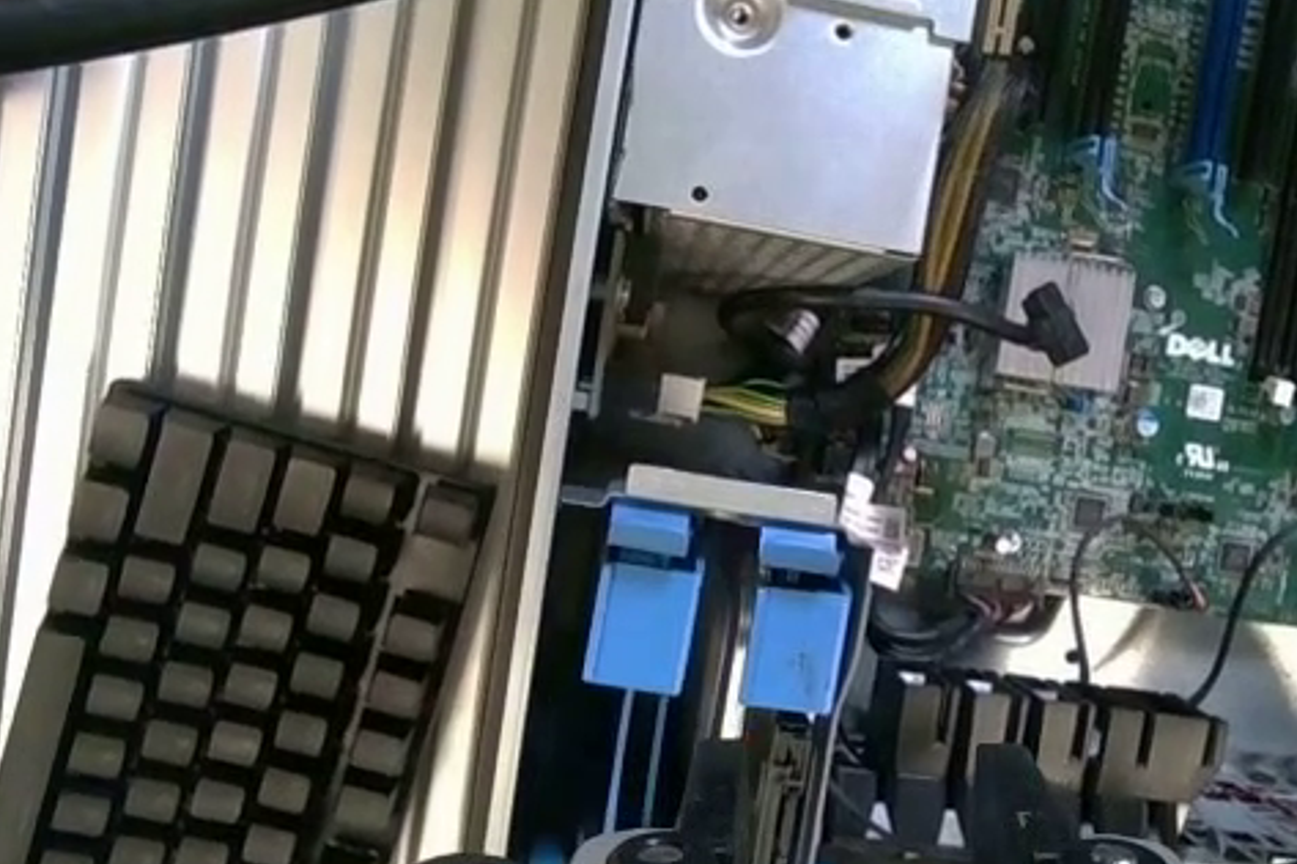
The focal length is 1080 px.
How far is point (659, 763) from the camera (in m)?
0.261
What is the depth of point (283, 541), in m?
0.338
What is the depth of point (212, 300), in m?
0.358
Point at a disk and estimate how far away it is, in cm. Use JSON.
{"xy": [796, 621], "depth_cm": 23.1}
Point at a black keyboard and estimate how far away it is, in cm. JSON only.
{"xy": [207, 709], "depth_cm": 34.0}
